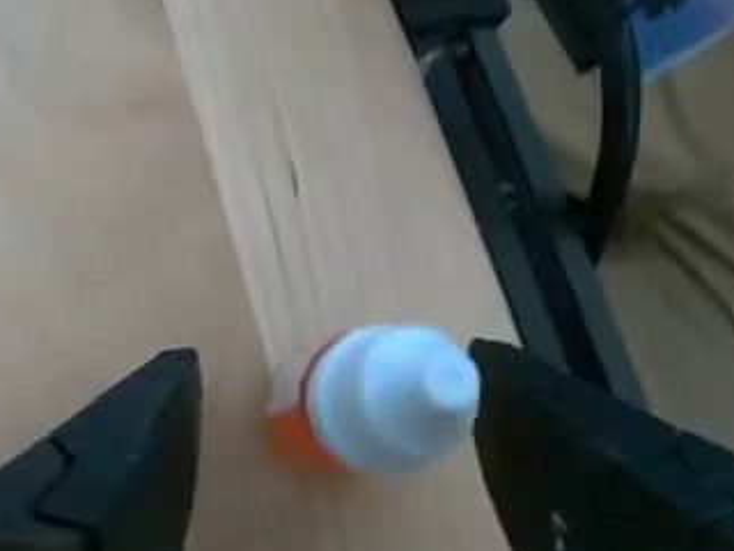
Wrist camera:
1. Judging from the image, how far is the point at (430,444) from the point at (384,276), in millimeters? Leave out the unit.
52
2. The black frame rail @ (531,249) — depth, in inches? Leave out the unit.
5.5
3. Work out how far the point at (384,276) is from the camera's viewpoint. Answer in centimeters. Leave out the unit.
12.7
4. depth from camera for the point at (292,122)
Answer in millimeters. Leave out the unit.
129
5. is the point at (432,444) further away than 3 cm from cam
Yep.
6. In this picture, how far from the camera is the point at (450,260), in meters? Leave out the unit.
0.132
